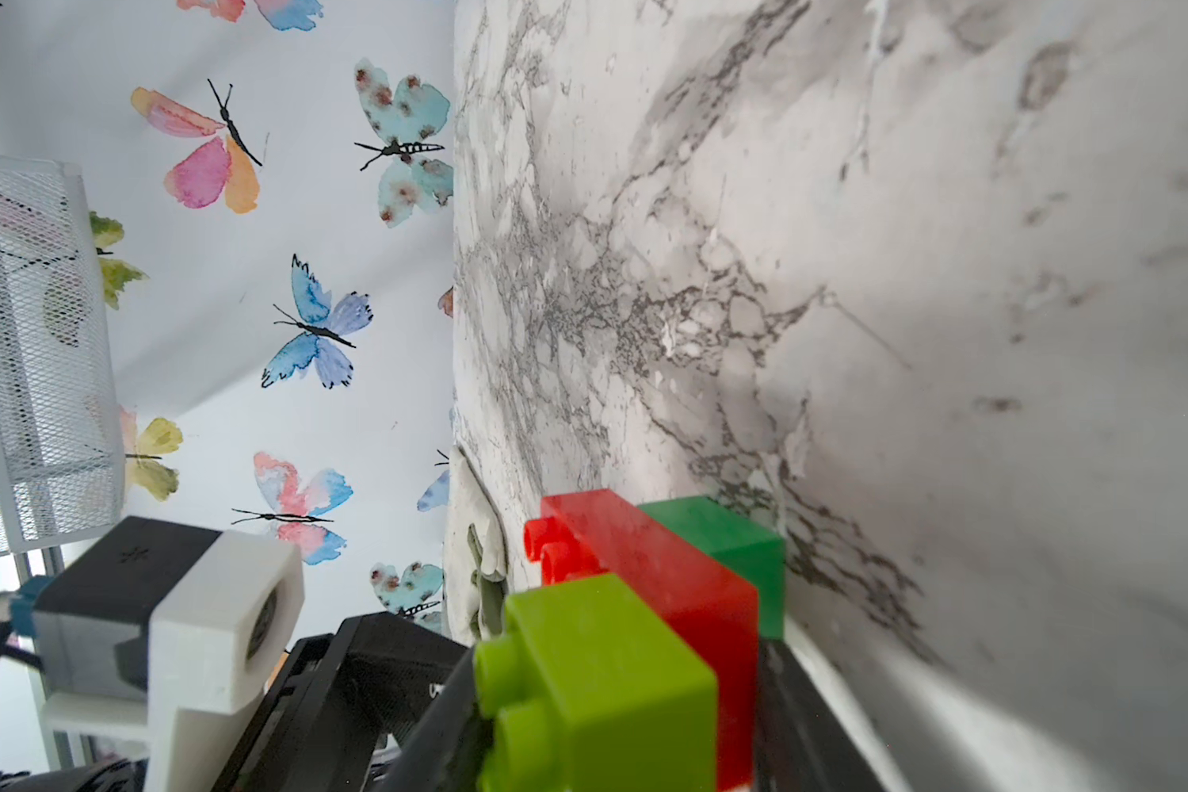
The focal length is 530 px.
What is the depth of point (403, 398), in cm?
67.8
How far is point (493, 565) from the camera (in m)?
0.359
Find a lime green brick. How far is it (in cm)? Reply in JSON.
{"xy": [597, 694], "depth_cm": 6.3}
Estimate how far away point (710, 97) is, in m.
0.127
